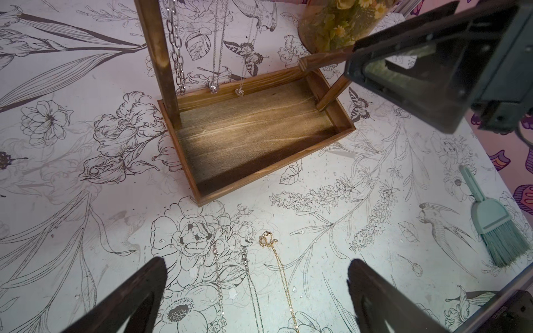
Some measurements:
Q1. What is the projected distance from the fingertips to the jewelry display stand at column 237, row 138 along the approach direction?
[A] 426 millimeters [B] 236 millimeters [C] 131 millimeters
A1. [B] 236 millimeters

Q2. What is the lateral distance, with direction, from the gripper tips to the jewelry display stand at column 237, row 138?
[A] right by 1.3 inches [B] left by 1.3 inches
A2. [B] left by 1.3 inches

